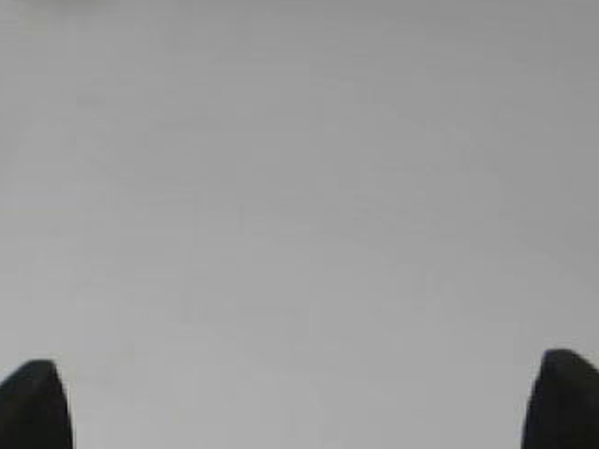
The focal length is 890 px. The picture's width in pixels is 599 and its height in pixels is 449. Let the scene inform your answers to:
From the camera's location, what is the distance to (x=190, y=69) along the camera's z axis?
48.0cm

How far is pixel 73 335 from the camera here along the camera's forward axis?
377 millimetres

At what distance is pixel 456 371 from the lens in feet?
1.222

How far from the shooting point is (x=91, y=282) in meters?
0.394

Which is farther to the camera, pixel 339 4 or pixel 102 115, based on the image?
pixel 339 4

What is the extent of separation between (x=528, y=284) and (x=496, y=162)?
74mm

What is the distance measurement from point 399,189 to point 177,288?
0.119m

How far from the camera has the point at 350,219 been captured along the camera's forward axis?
16.57 inches

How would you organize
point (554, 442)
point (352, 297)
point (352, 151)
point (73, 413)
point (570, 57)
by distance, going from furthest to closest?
point (570, 57) → point (352, 151) → point (352, 297) → point (73, 413) → point (554, 442)

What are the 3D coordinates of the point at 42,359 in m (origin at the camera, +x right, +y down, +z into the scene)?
(-0.106, 0.056, 0.370)

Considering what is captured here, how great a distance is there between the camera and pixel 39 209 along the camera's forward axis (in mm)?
418

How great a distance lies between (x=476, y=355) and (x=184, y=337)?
124 mm

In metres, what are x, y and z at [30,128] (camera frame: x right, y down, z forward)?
(-0.134, -0.048, 0.450)

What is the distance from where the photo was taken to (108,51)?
1.596 feet

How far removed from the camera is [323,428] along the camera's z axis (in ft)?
1.164

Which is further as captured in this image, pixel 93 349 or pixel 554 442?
pixel 93 349

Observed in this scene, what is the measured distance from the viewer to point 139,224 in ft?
1.360

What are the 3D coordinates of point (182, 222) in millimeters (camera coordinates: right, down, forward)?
(-54, -1, 416)

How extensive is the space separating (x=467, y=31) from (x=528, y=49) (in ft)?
0.118

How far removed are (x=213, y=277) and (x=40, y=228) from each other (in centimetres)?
8.4

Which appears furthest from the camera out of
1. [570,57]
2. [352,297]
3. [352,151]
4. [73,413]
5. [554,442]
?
[570,57]

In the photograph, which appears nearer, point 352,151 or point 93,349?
point 93,349

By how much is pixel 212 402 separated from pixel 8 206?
141mm
